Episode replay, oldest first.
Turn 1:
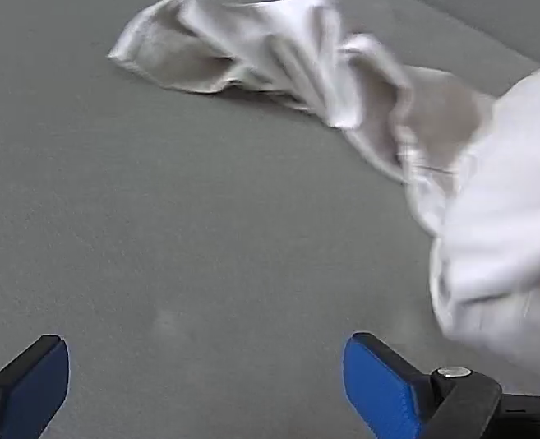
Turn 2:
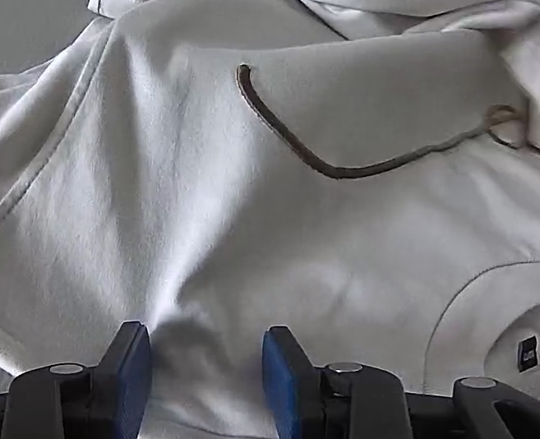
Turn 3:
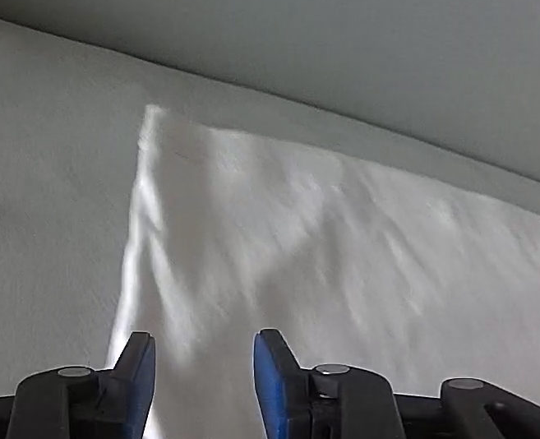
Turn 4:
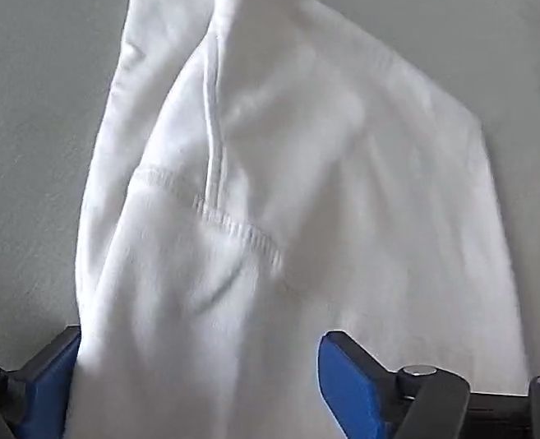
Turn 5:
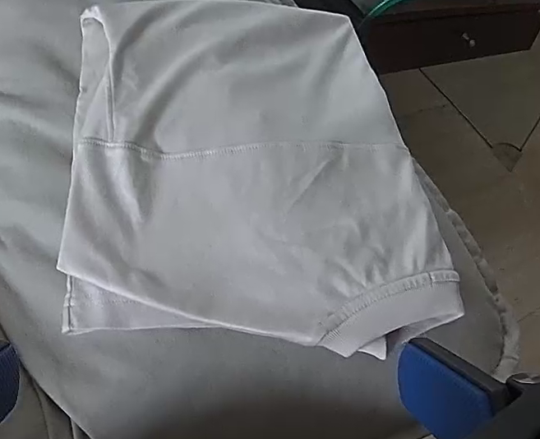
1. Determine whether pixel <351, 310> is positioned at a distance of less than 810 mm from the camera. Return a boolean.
True
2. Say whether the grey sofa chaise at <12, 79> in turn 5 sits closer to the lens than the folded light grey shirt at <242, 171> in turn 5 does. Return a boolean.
False
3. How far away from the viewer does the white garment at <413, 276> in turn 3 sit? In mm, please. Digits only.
233
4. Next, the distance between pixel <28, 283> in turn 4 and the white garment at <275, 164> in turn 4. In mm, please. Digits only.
81
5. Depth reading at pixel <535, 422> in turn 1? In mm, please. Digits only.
92
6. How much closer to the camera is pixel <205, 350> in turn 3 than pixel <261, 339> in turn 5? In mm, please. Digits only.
146
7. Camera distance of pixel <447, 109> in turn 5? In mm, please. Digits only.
1181
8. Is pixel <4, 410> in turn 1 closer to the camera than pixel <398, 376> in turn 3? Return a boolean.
True
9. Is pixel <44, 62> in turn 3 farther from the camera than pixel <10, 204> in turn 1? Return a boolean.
True
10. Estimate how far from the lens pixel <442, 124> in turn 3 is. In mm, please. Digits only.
319
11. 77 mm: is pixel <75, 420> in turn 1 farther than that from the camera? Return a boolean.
True
